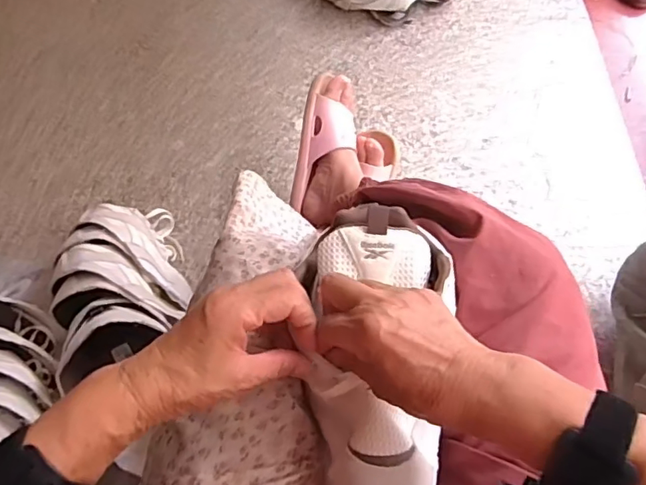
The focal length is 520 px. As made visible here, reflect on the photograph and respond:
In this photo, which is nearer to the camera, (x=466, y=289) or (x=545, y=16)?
(x=466, y=289)

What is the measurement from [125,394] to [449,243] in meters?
0.273

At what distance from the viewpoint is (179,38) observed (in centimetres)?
118.6

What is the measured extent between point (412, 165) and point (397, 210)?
0.590 m

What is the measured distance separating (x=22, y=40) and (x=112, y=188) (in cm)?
52.1

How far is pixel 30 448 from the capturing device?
300mm

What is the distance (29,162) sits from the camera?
105.1 cm

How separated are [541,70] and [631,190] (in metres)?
0.326

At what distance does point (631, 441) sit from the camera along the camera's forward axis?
0.257m

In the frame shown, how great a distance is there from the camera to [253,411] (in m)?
0.404

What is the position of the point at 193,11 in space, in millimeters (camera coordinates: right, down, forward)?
(-306, -546, 1225)

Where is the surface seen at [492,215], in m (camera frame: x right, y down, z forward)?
(0.149, -0.024, 0.455)

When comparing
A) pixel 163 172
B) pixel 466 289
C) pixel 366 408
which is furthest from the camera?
pixel 163 172

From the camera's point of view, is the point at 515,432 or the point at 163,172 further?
the point at 163,172

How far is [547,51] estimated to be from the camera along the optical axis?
1.129 m

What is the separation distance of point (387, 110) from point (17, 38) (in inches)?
34.94

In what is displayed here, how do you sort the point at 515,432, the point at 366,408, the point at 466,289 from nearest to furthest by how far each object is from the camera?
the point at 515,432 < the point at 366,408 < the point at 466,289

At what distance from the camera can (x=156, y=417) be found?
0.326 m

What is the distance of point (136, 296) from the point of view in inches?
30.81

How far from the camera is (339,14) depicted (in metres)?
1.215

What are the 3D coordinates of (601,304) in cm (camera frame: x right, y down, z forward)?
(45.8, 10.2, 85.7)

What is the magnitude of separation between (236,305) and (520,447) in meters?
0.182
